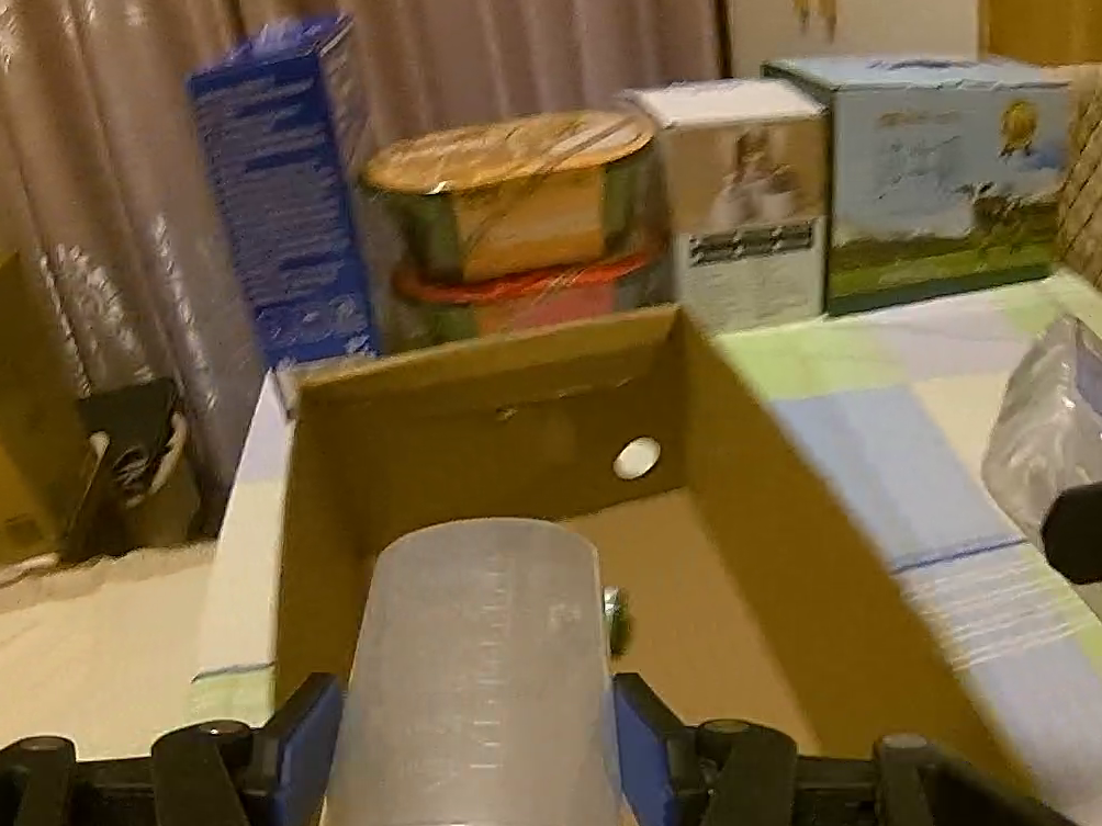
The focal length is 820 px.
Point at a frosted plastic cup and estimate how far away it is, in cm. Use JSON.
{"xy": [474, 768], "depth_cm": 12.2}
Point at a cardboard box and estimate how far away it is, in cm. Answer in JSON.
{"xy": [949, 155], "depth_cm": 55.3}
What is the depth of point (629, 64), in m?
1.398
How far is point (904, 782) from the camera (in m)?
0.079
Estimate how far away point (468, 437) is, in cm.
45.0
